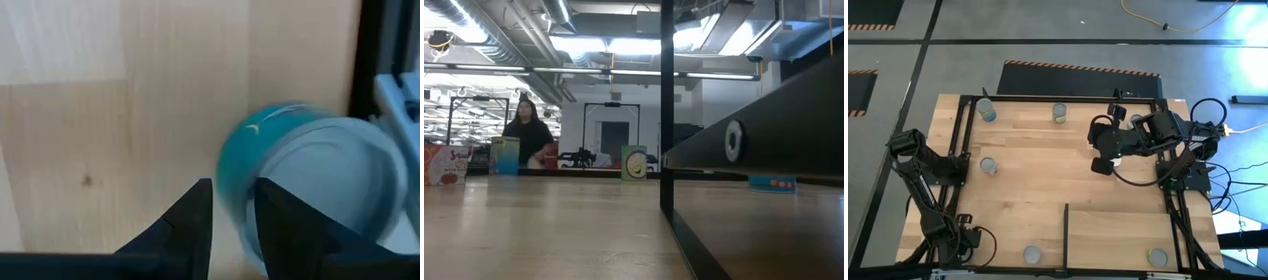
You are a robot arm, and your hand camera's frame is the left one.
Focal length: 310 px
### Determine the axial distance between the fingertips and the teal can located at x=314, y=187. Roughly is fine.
around 1 cm

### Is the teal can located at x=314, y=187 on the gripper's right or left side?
right

